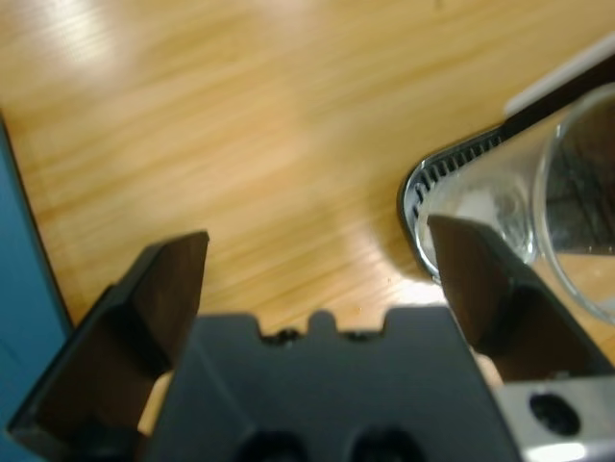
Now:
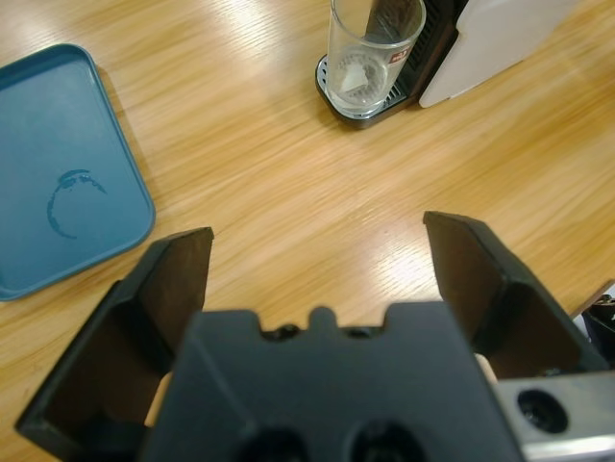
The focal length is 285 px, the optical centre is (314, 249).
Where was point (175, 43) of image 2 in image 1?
[150, 79]
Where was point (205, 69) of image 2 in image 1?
[202, 141]
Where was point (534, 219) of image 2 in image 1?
out of view
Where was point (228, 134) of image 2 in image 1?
[233, 271]
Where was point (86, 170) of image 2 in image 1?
out of view
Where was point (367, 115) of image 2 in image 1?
hidden
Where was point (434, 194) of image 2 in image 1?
hidden
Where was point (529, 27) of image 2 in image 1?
out of view
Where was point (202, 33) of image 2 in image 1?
[201, 62]
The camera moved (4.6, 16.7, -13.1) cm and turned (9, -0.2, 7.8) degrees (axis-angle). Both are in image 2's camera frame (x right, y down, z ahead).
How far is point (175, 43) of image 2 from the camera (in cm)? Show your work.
Same point in image 1: (150, 79)
Lens distortion: small
Corrected for the turn = (150, 79) rotated by (-9, 0.2, -7.8) degrees = (146, 156)
Parallax in y = 156 - 43 = 113 px
Pixels from centre = 156 - 249 = -93 px
Depth = (focal length * move down - pixels from centre * move ahead) / parallax = (285 * 16.7 - (-93) * (-13.1)) / 113 = (4759.5 - 1218.3) / 113 = 3541.2 / 113 = 31.3 cm
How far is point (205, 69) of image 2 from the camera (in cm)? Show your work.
Same point in image 1: (202, 141)
Lens distortion: small
Corrected for the turn = (202, 141) rotated by (-9, 0.2, -7.8) degrees = (198, 205)
Parallax in y = 205 - 69 = 136 px
Pixels from centre = 205 - 249 = -44 px
Depth = (focal length * move down - pixels from centre * move ahead) / parallax = (285 * 16.7 - (-44) * (-13.1)) / 136 = (4759.5 - 576.4) / 136 = 4183.1 / 136 = 30.8 cm
